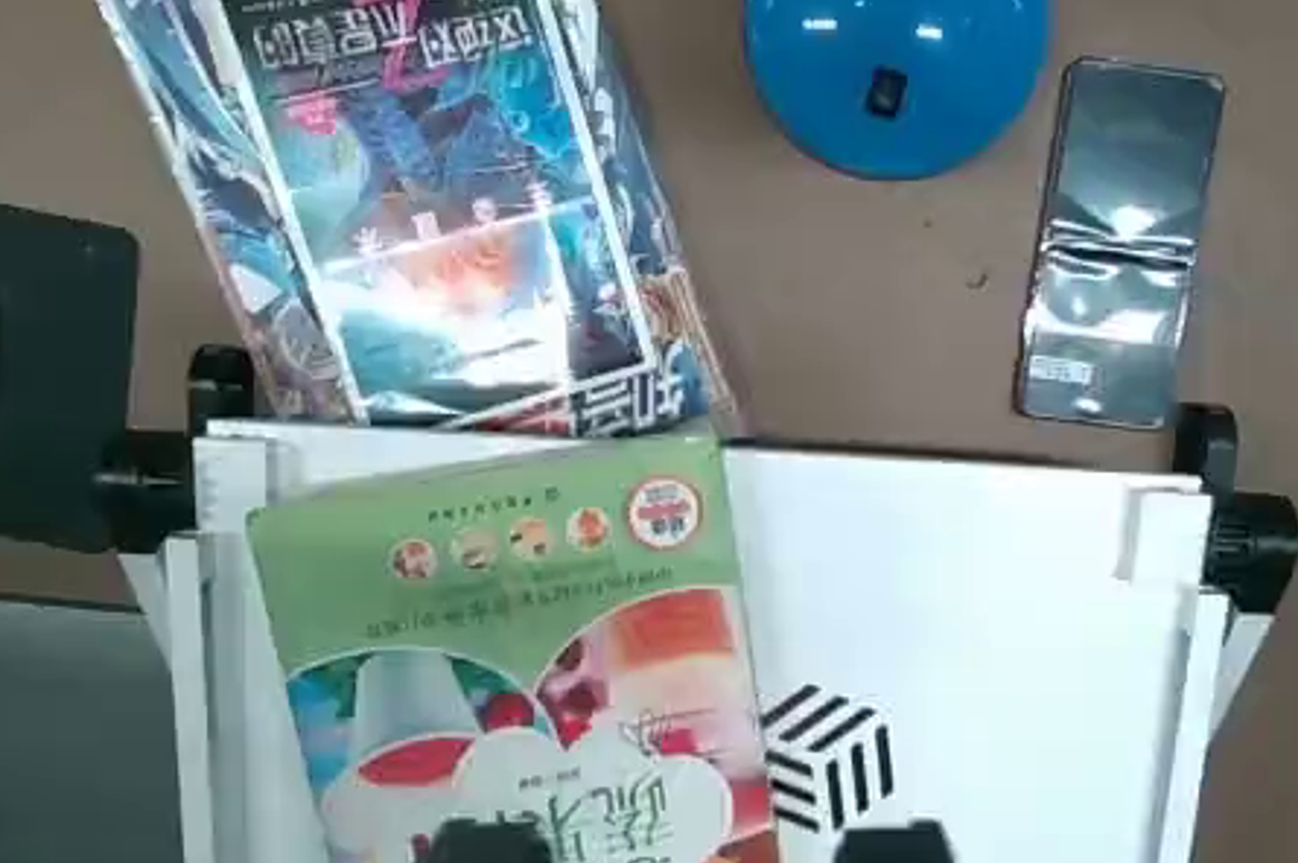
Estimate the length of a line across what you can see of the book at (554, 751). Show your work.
Actual size: about 16.8 cm
Edges: (314, 791), (757, 718)
Size in pixels = sqrt((757 - 314)^2 + (791 - 718)^2) = 449 px
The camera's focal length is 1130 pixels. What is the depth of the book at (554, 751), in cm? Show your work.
Depth = focal length * actual size / size in pixels = 1130 * 16.8 / 449 = 42.3 cm
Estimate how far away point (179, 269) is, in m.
0.542
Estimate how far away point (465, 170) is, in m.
0.513
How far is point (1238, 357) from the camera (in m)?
0.553
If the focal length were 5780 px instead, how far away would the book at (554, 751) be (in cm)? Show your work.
Depth = focal length * actual size / size in pixels = 5780 * 16.8 / 449 = 216.3 cm
